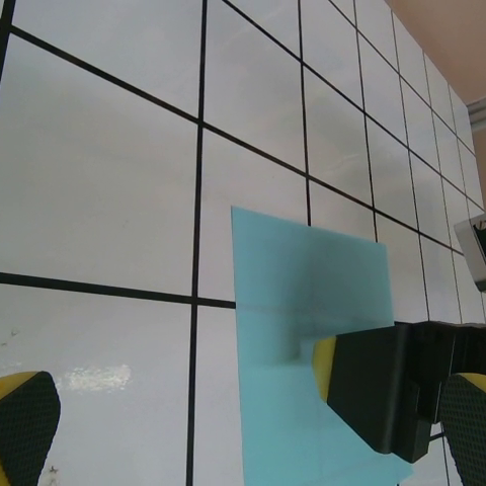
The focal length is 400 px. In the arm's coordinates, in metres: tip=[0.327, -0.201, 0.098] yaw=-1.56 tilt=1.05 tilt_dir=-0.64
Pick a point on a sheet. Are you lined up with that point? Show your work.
Sheet: pixel (307, 294)
Where the gripper would land if lowered vertically: (80, 383)
Offset right in the picture ≈ 0.147 m
Offset up in the picture ≈ 0.053 m
Picture right, in the arm's axes = (cos(yaw), sin(yaw)) = (cos(-1.56), sin(-1.56)) = (0.011, -1.000)
Picture up, in the arm's axes = (-sin(yaw), cos(yaw)) = (1.000, 0.011)
Move = offset right × picture right + offset up × picture up = 0.147 × (0.011, -1.000) + 0.053 × (1.000, 0.011) = (0.055, -0.146) m
Target = tip + move = (0.327, -0.201) + (0.055, -0.146) = (0.382, -0.347) m
Distance to move = √(0.055² + (-0.146)²) = 0.156 m
Lined up (within 0.02 m)? 0.156 ≥ 0.02, so no
